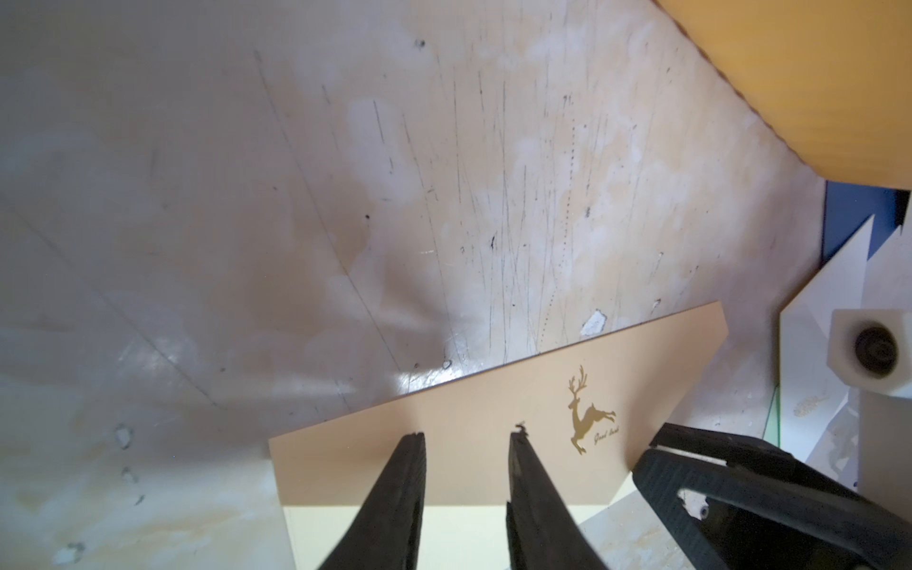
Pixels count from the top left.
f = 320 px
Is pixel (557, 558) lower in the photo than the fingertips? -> Yes
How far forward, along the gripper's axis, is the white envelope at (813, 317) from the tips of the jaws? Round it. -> 15 centimetres
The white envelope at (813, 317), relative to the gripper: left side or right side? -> Right
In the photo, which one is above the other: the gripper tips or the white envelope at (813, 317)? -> The white envelope at (813, 317)
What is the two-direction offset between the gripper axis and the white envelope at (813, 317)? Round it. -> 28 centimetres to the right, 5 centimetres down
